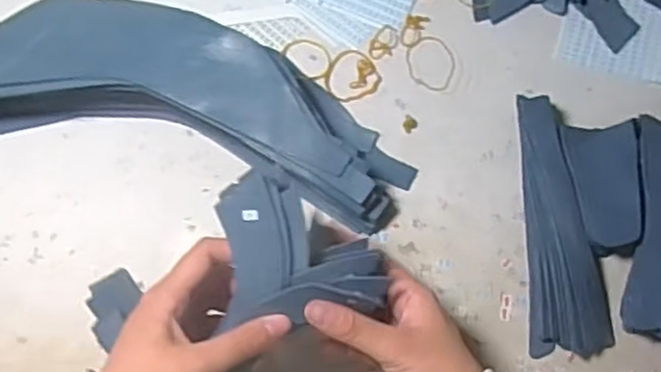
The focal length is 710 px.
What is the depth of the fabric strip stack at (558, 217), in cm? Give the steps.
Endpoints: (547, 97), (560, 348)
Actual size ≈ 18.2 cm
Apparent size = √((560 - 547)² + (348 - 97)²) = 251 px
Distance from the camera = focal length × actual size / apparent size = 710 × 18.2 / 251 = 51.5 cm
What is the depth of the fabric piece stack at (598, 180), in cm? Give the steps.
Endpoints: (601, 128), (611, 255)
Actual size ≈ 9.1 cm
Apparent size = √((611 - 601)² + (255 - 128)²) = 127 px
Distance from the camera = focal length × actual size / apparent size = 710 × 9.1 / 127 = 50.9 cm
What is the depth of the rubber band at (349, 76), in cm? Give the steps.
Endpoints: (324, 76), (382, 76)
Actual size ≈ 4.4 cm
Apparent size = 382 - 324 = 58 px
Distance from the camera = focal length × actual size / apparent size = 710 × 4.4 / 58 = 53.9 cm
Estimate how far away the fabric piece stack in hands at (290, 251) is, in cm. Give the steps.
Endpoints: (231, 257), (385, 257)
Actual size ≈ 8.5 cm
Apparent size = 385 - 231 = 154 px
Distance from the camera = focal length × actual size / apparent size = 710 × 8.5 / 154 = 39.2 cm
